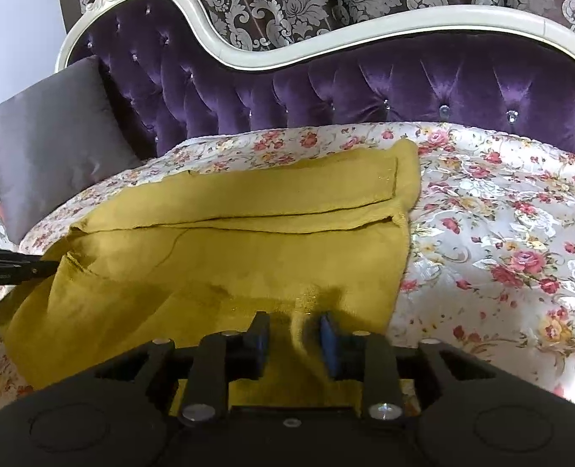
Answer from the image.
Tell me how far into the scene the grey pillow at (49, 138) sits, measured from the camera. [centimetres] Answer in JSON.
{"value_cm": 53.9}
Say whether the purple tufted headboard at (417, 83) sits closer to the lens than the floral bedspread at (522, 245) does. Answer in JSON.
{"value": false}
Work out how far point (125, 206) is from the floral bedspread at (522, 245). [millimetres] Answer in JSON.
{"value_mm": 423}
